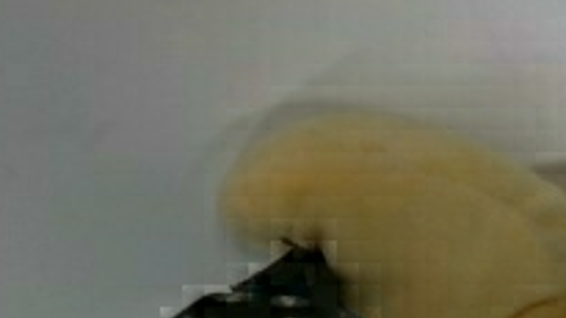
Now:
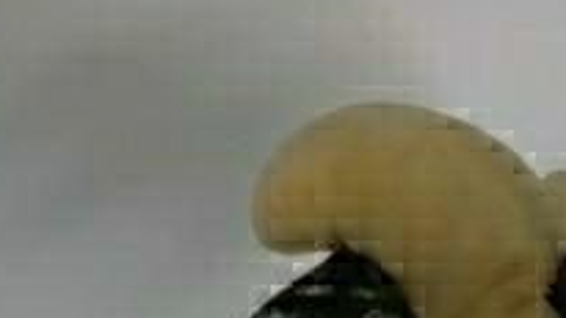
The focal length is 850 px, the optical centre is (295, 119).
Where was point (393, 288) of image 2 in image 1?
on the gripper
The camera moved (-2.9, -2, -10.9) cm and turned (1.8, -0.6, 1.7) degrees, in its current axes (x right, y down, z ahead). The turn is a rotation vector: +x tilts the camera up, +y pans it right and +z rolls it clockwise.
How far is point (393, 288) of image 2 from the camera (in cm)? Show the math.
Match in image 1: it moves with the camera, so can't triangulate
Depth by eye ≈ 13.5 cm
